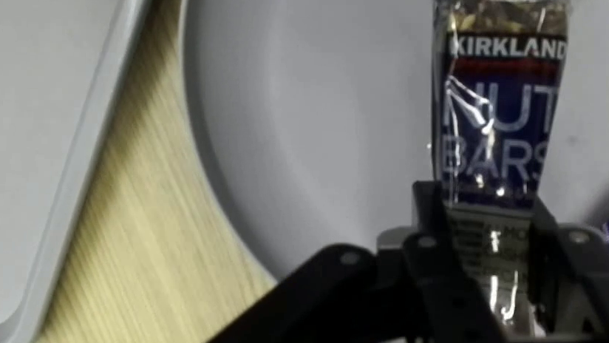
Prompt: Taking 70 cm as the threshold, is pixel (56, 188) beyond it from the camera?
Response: No.

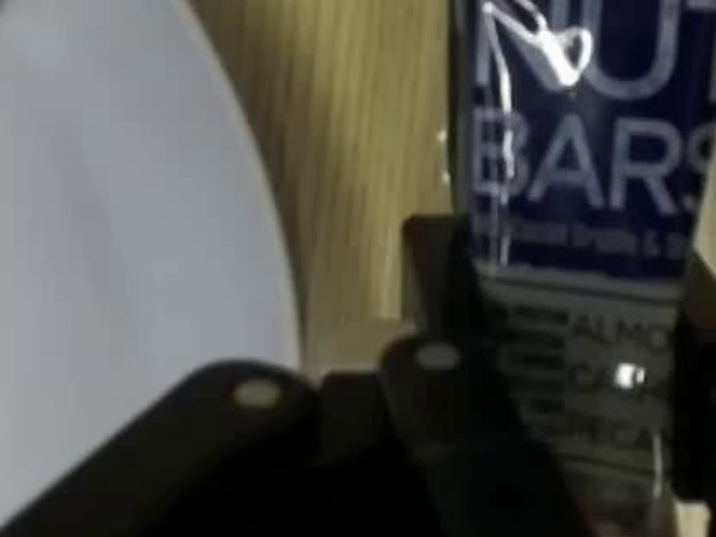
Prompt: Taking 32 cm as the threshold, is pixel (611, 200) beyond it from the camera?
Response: No.

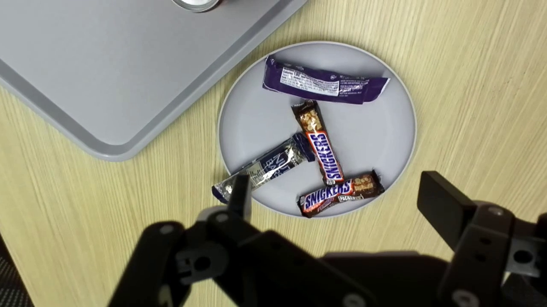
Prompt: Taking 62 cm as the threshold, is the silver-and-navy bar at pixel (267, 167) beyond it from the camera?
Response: No.

